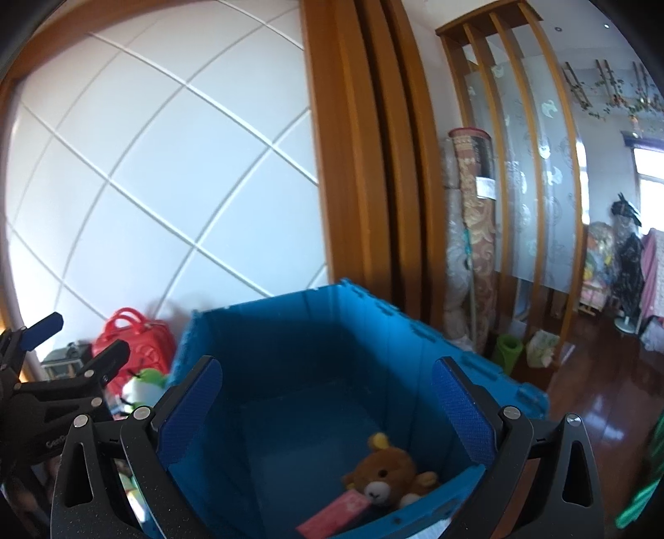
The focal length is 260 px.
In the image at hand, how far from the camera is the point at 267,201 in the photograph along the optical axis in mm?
814

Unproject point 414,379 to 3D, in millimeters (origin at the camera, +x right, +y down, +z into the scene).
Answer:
(148, 164, 396)

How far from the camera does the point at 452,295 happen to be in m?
1.016

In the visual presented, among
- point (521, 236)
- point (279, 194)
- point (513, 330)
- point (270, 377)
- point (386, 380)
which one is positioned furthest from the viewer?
point (513, 330)

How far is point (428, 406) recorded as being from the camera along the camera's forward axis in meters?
0.361

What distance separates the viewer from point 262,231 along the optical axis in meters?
0.833

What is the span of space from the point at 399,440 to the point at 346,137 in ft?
2.822

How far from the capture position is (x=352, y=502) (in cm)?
27.8

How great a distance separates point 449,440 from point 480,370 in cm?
13.9

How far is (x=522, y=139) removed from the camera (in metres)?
0.821

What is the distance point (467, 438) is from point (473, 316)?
117.1cm

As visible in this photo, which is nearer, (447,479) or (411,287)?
(447,479)

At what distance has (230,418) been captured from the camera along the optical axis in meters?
0.491

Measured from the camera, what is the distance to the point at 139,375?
385 millimetres

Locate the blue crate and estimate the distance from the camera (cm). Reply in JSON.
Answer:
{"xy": [291, 332], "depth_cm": 65.2}

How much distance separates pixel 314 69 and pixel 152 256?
2.734 ft

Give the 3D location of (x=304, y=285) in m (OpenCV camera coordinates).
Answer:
(-0.082, 0.008, 0.936)

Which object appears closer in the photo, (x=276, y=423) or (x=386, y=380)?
(x=386, y=380)
